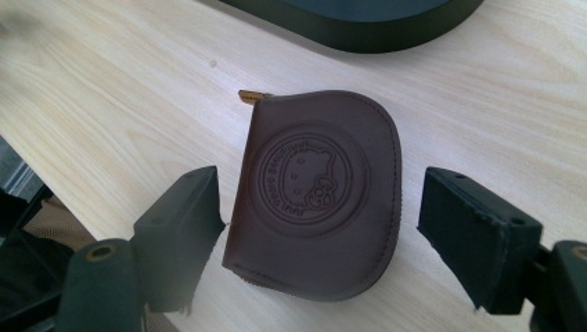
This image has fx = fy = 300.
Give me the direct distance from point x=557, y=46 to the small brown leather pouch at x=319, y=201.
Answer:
15.8 centimetres.
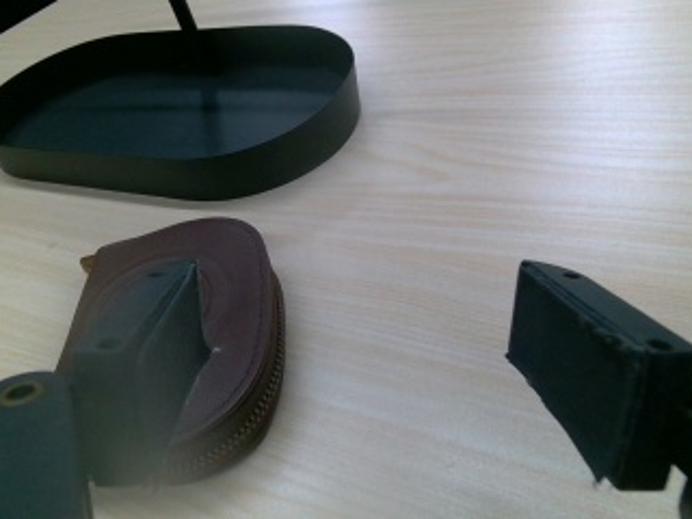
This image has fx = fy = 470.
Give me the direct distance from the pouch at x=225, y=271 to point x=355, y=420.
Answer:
7.5 centimetres.
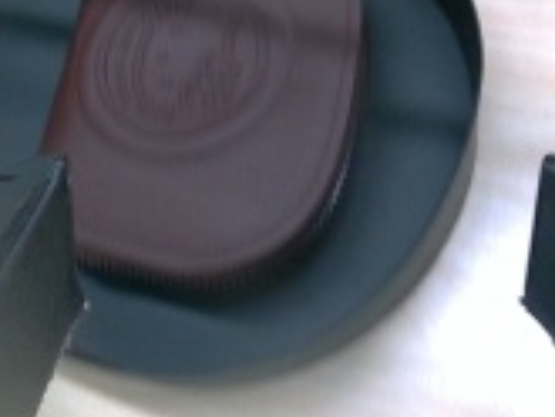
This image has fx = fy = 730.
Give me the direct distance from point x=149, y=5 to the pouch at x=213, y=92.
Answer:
3.4 centimetres.
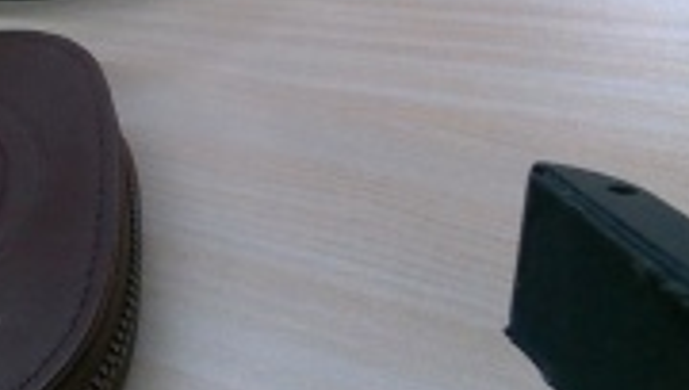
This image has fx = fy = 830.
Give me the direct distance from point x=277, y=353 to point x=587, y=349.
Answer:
8.4 centimetres.
